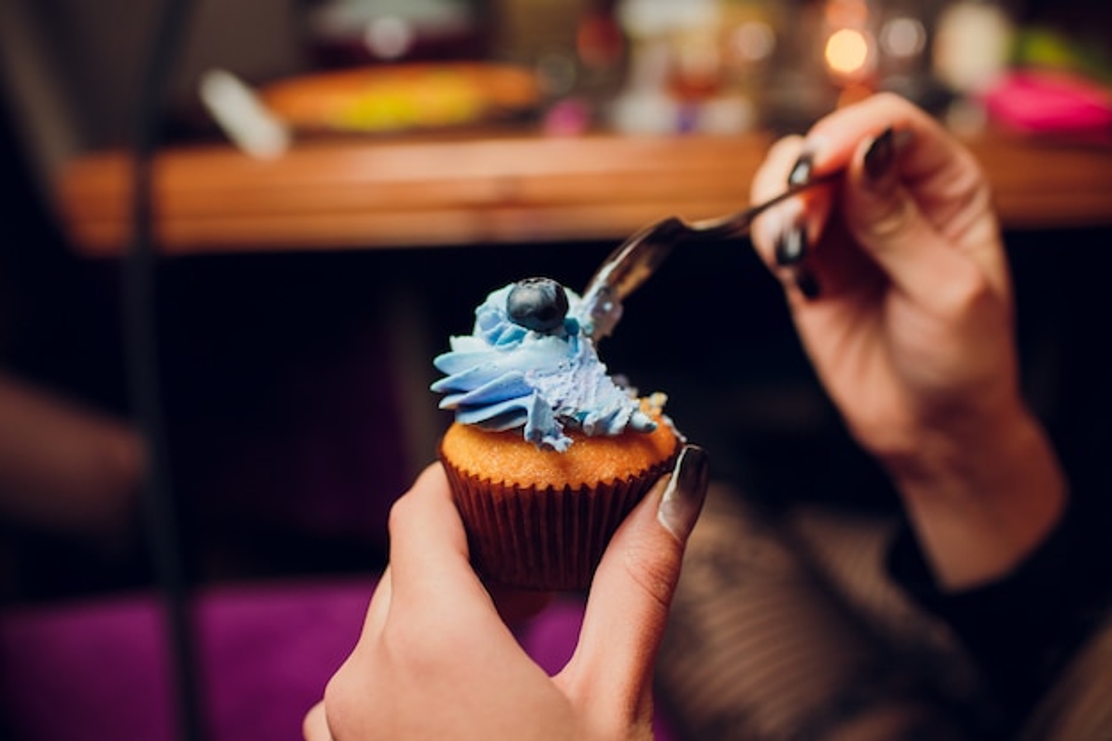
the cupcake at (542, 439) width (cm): 5.5
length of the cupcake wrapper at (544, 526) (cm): 5.1
